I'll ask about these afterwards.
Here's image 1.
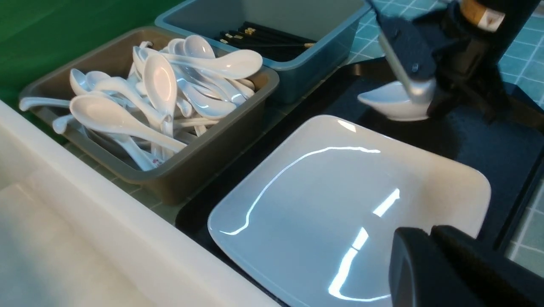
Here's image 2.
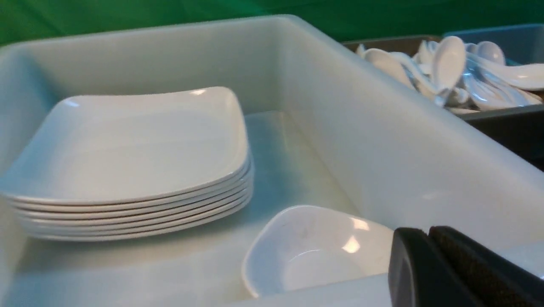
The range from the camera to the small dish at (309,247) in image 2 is 36 centimetres.
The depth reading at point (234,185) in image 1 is 47 centimetres.
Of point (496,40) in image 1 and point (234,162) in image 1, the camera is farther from point (234,162) in image 1.
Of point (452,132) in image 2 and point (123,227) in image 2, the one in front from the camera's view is point (452,132) in image 2.
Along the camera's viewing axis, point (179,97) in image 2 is 54 centimetres out.
